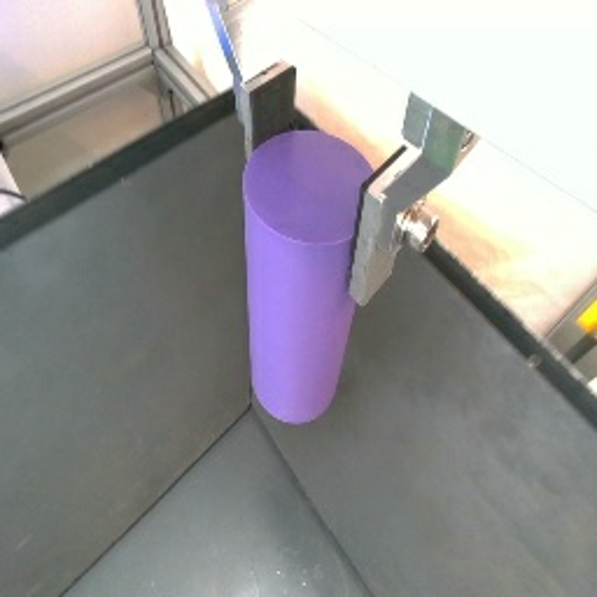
width (the slim matte purple cylinder at (301, 187)): 4 centimeters
lens-to-slim matte purple cylinder at (301, 187) distance: 14 centimeters
